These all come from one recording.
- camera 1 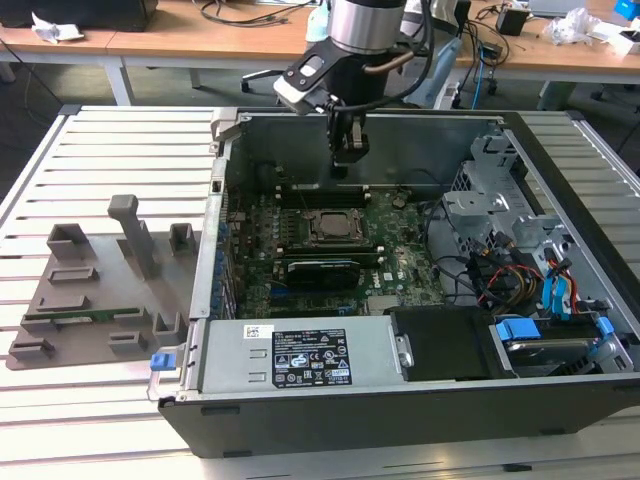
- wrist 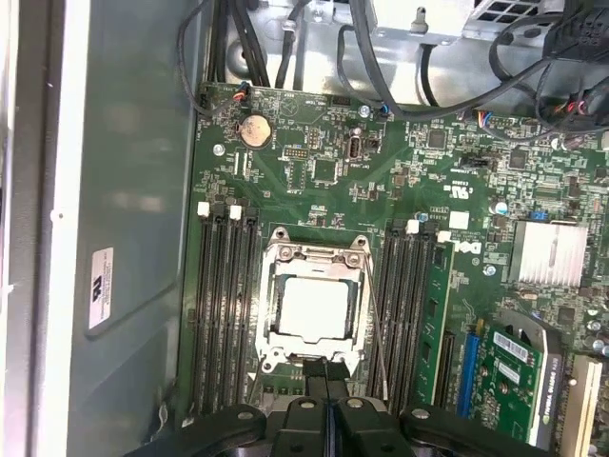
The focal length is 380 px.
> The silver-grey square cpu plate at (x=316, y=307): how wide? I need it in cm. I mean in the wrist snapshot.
4.6 cm
